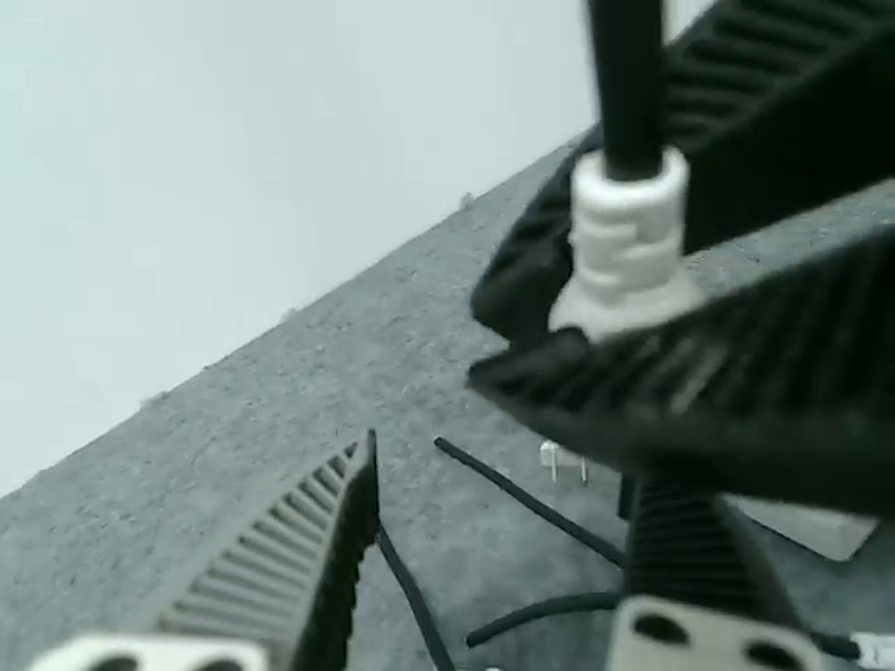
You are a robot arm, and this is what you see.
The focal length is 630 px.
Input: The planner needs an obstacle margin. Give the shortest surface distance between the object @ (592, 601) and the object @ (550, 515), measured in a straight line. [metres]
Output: 0.011
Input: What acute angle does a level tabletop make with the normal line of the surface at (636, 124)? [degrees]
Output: 29
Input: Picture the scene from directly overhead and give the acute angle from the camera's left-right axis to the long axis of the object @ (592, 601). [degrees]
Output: 7
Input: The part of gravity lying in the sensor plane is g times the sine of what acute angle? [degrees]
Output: 58
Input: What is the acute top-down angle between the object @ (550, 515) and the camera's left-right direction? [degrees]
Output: 50
